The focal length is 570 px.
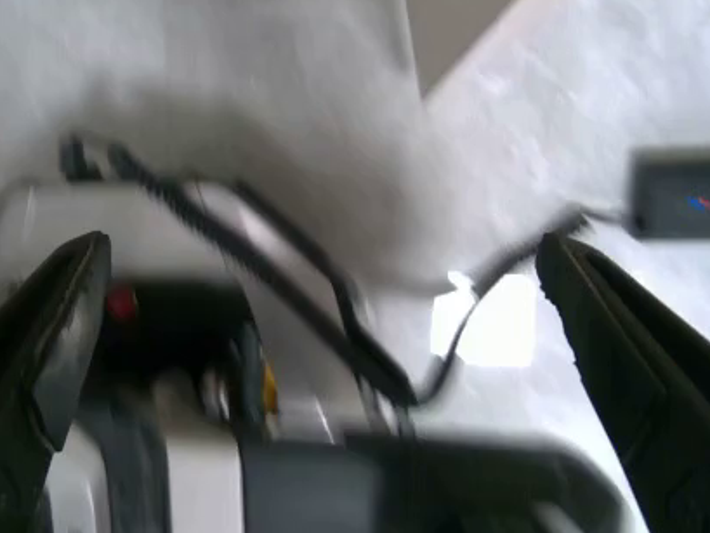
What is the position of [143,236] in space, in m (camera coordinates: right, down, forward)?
(-0.206, -0.029, 0.534)

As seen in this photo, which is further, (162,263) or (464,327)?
(464,327)

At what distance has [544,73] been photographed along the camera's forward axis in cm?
71.8

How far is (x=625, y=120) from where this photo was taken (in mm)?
733

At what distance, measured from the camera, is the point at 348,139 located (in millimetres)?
741

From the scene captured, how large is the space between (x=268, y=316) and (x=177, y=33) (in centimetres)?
41.8

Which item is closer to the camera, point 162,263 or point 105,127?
point 162,263

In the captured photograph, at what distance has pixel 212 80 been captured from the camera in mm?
732

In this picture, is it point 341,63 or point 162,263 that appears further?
point 341,63

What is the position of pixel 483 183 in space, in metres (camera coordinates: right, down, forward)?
(0.161, -0.107, 0.753)

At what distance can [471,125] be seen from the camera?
735 millimetres

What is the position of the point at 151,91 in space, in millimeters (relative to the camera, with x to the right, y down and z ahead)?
(-274, -237, 740)

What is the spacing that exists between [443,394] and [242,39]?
21.78 inches

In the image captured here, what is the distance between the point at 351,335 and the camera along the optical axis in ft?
1.878

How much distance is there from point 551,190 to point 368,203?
9.01 inches

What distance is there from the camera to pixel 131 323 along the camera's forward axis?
0.548m

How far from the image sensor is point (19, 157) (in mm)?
769

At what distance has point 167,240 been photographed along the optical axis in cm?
53.4

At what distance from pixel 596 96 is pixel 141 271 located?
1.872 ft

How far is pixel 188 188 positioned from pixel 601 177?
0.515 m

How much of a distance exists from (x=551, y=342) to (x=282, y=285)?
42.9 cm
